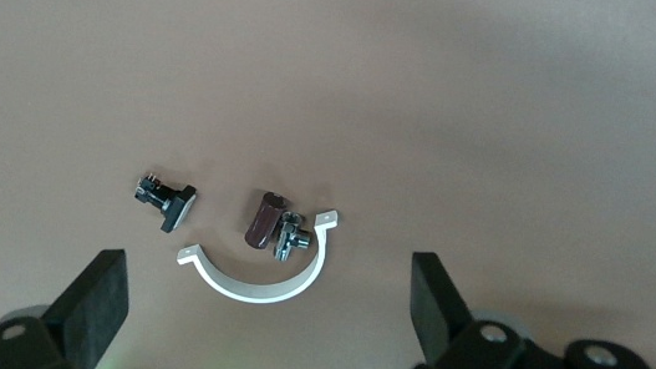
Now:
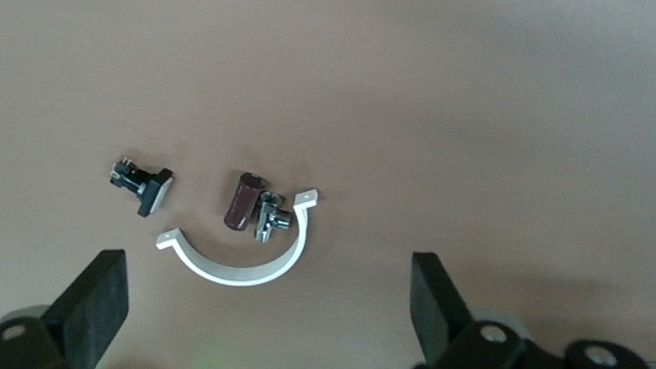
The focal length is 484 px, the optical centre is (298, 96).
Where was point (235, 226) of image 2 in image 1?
[256, 244]
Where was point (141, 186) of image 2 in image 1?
[166, 202]
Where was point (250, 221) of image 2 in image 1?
[271, 239]
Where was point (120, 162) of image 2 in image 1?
[145, 178]
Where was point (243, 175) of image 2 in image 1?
[266, 194]
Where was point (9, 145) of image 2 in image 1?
[38, 158]
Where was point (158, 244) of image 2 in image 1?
[179, 260]
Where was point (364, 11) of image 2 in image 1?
[390, 41]
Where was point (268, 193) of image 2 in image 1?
[289, 213]
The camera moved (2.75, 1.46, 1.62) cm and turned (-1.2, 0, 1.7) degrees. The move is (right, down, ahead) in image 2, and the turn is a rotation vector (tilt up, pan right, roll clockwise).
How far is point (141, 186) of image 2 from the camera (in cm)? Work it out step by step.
Match in image 1: (166, 202)
Lens distortion: small
Without the rotation = (166, 202) rotated by (1.2, 0, -1.7) degrees = (170, 195)
Disparity in x = 170 - 141 = 29 px
Pixels from centre = 170 - 298 = -128 px
Depth = (focal length × move right - pixels from centre × move ahead) / disparity = (484 × 2.75 - (-128) × 1.62) / 29 = (1331 - (-207.36)) / 29 = 1538.36 / 29 = 53.0 cm
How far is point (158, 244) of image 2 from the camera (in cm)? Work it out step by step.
Match in image 1: (179, 260)
Lens distortion: small
Without the rotation = (179, 260) rotated by (1.2, 0, -1.7) degrees = (185, 252)
Disparity in x = 185 - 158 = 27 px
Pixels from centre = 185 - 298 = -113 px
Depth = (focal length × move right - pixels from centre × move ahead) / disparity = (484 × 2.75 - (-113) × 1.62) / 27 = (1331 - (-183.06)) / 27 = 1514.06 / 27 = 56.1 cm
